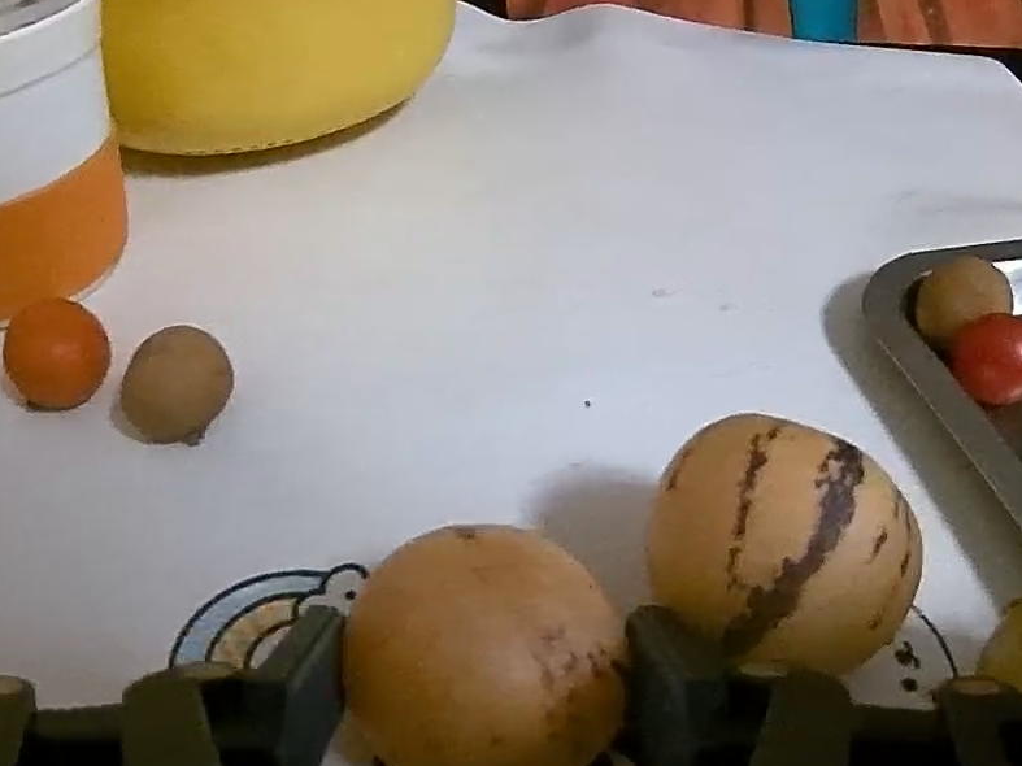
Before I do anything, I need to know how wide the brown ball at pixel (175, 382) is. Answer: 0.025 m
From the camera's point of view, is the striped fruit at pixel (782, 540) or the orange ball at pixel (53, 353) farther away? Answer: the orange ball
Say which is more distant from the camera: the brown ball at pixel (175, 382) or the plain tan fruit at pixel (486, 652). Answer: the brown ball
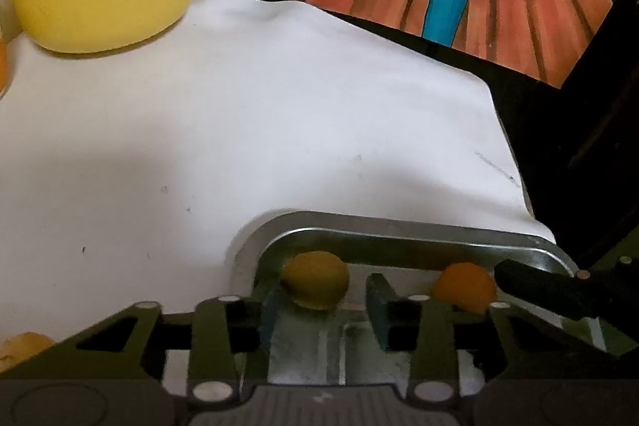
Before I do anything, I need to know how wide the brownish fruit at pixel (315, 279) is. Answer: 0.026 m
From the camera's point of view, is the yellow fruit at pixel (19, 348) or the brownish fruit at pixel (315, 279) farther away? Answer: the brownish fruit
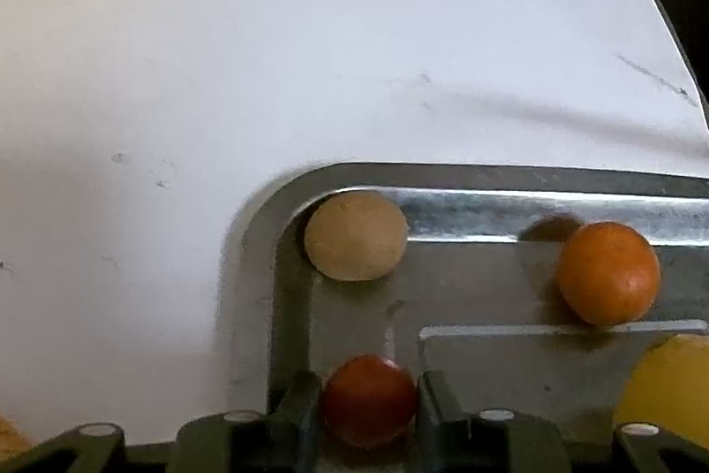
Before I do anything, I need to know how wide the red fruit at pixel (370, 396) is. Answer: 0.021 m
From the camera's point of view, is the red fruit at pixel (370, 396) or the metal tray farther away? Answer: the metal tray
